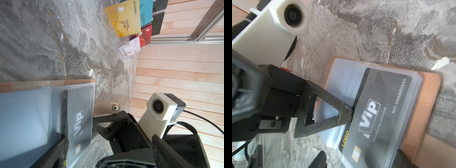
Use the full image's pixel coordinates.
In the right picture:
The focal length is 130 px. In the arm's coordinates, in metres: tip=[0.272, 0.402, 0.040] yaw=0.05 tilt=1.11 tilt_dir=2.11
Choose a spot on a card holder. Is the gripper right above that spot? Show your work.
Card holder: pixel (430, 93)
Where the gripper would land: (373, 156)
Gap right in the picture ≈ 0.052 m
Gap up in the picture ≈ 0.040 m
Picture right, in the arm's axes = (cos(yaw), sin(yaw)) = (cos(0.05), sin(0.05)) = (0.999, 0.050)
Picture up, in the arm's axes = (-sin(yaw), cos(yaw)) = (-0.050, 0.999)
Move = gap right * picture right + gap up * picture up = 0.052 * (0.999, 0.050) + 0.040 * (-0.050, 0.999) = (0.050, 0.043) m
Goal = tip + move = (0.272, 0.402) + (0.050, 0.043) = (0.322, 0.445) m
Length of the move = sqrt(0.050^2 + 0.043^2) = 0.066 m
Lined up (within 0.02 m)? 0.066 >= 0.02, so no
